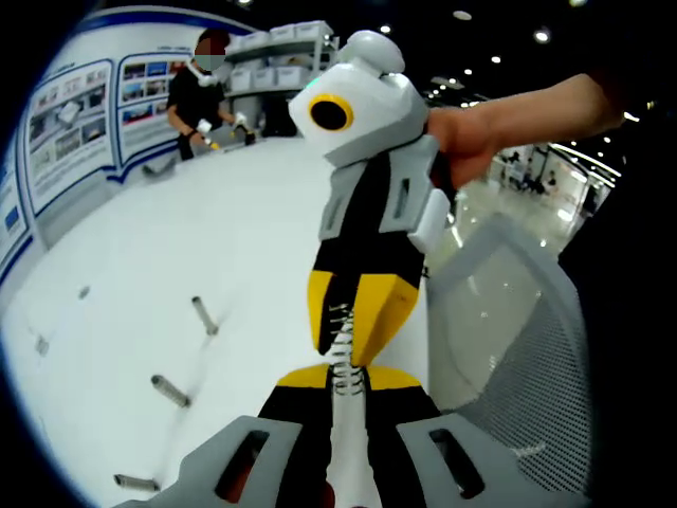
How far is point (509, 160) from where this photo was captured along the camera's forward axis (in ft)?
12.560

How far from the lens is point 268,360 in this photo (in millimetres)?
216

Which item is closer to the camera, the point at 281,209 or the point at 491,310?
the point at 491,310

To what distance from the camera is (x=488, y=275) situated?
0.818 feet

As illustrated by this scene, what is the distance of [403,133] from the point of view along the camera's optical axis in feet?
0.370

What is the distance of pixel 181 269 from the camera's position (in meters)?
0.306

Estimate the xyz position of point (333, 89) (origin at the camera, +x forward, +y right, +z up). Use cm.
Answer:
(9.7, -0.5, 9.2)

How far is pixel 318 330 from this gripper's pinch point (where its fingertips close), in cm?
2.6

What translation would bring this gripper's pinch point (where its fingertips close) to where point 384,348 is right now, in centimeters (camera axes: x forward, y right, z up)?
(12.6, 4.5, -4.4)

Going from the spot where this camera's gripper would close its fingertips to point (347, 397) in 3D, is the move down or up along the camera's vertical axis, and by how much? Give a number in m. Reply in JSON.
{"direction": "down", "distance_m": 0.078}

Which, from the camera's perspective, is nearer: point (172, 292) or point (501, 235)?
point (501, 235)

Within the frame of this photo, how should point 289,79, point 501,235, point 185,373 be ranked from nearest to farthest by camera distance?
point 185,373 → point 501,235 → point 289,79

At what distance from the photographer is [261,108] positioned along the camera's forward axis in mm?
2287

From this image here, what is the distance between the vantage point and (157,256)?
12.62 inches

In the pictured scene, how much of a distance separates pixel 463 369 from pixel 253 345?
9.78 inches

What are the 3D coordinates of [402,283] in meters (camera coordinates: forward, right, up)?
(0.102, 0.028, -0.011)

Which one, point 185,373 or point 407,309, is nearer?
point 407,309

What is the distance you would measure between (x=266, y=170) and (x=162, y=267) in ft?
1.862

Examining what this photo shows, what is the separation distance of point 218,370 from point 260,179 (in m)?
0.622

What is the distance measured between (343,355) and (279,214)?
0.419 meters

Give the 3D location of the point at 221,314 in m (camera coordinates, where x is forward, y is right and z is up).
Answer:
(0.253, -0.155, -0.071)

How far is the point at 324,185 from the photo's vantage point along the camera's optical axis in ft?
2.114

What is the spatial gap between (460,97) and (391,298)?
6.548 m

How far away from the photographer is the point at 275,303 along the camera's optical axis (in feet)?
0.924

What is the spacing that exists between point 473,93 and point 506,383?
259.84 inches

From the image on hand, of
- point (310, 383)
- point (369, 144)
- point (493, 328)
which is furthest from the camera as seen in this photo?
point (493, 328)

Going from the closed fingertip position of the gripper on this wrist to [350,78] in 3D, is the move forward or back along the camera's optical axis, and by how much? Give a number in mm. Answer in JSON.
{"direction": "back", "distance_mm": 24}
